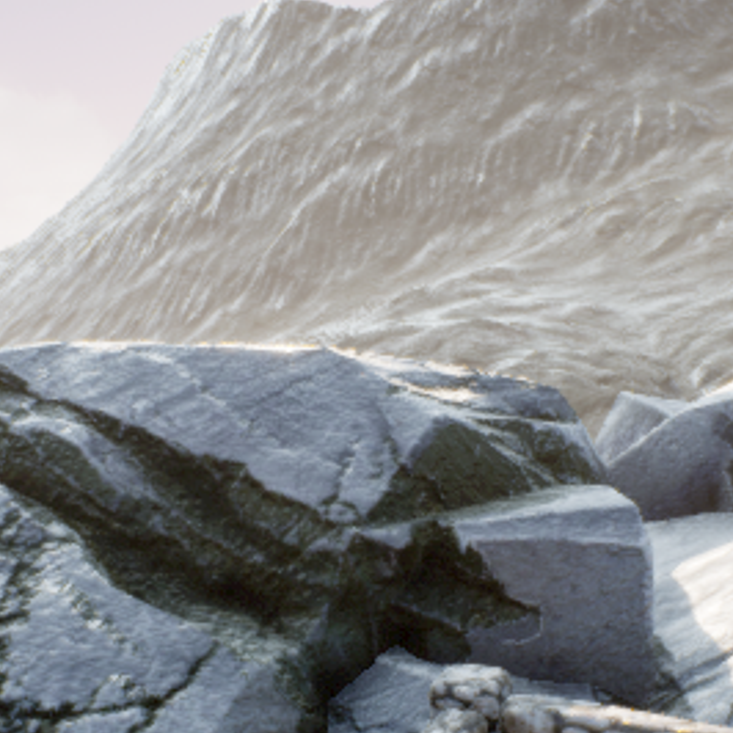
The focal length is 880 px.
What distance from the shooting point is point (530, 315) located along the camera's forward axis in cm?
4684

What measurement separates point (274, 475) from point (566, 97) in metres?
77.6

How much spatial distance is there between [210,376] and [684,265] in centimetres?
4387

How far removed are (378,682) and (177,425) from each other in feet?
15.6

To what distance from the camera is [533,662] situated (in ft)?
35.5

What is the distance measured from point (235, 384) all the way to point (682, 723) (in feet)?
26.8

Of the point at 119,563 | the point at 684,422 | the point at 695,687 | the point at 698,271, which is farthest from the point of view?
the point at 698,271

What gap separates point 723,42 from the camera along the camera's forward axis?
83.5 m

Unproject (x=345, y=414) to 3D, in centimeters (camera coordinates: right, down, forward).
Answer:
(-34, 79, 1321)

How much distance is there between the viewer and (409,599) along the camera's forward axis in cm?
1120

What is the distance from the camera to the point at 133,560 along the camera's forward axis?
11589 millimetres

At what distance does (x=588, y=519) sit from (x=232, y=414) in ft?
17.5

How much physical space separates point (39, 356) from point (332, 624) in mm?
6884

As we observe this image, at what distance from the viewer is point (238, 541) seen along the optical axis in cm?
1175

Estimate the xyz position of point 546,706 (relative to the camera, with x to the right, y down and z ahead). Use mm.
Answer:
(1762, 3385, 8480)

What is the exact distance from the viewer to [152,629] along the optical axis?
9713 mm

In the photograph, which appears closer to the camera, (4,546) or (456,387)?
(4,546)

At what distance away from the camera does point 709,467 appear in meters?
16.6

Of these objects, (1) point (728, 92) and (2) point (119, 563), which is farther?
(1) point (728, 92)

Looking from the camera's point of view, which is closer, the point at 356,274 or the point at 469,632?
the point at 469,632

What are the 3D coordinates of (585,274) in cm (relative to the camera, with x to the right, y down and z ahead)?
(1346, -541, 5616)

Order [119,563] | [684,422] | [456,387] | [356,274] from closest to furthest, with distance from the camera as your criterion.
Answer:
[119,563] < [456,387] < [684,422] < [356,274]

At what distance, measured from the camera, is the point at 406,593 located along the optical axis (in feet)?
36.9
